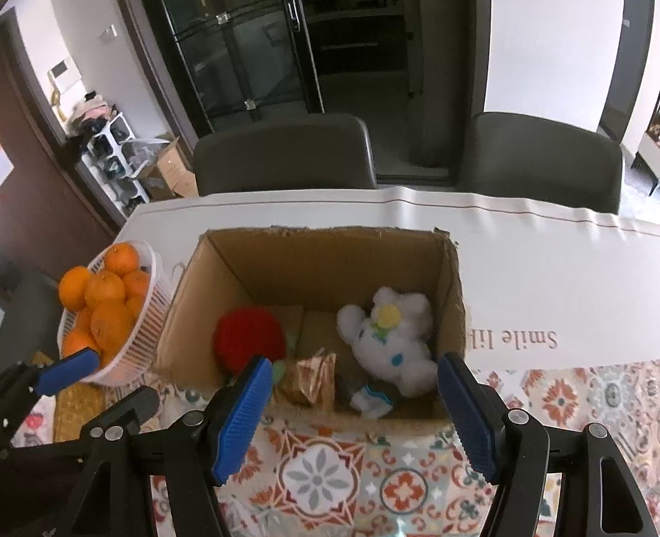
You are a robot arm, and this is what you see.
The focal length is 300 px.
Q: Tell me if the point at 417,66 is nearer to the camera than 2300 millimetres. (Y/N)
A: Y.
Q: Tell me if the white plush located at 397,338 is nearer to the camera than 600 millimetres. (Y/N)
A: Y.
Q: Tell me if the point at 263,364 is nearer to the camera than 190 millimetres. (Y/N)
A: Y.
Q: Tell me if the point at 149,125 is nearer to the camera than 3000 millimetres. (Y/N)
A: Y.
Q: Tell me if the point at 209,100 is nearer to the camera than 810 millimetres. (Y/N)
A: N.
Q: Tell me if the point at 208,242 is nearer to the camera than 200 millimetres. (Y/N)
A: N.
